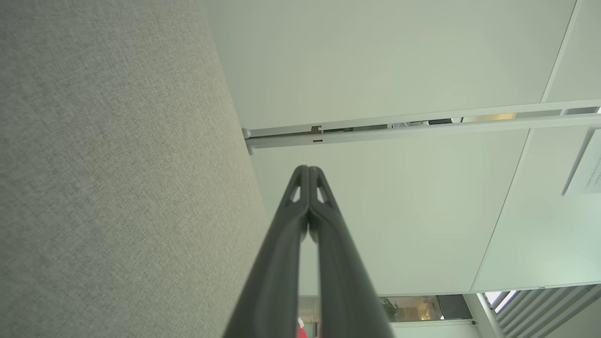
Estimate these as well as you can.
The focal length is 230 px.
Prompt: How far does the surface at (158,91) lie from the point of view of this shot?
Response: ~8.2 in

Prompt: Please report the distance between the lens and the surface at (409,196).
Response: ~35.9 in

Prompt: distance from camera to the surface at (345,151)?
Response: ~33.2 in

